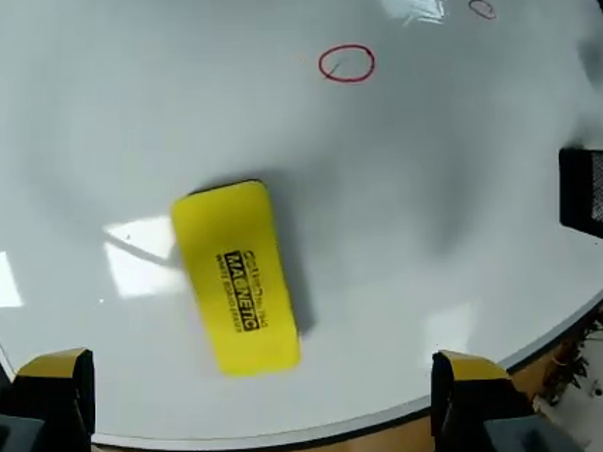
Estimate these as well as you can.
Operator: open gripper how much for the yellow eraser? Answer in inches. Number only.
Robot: 1.8
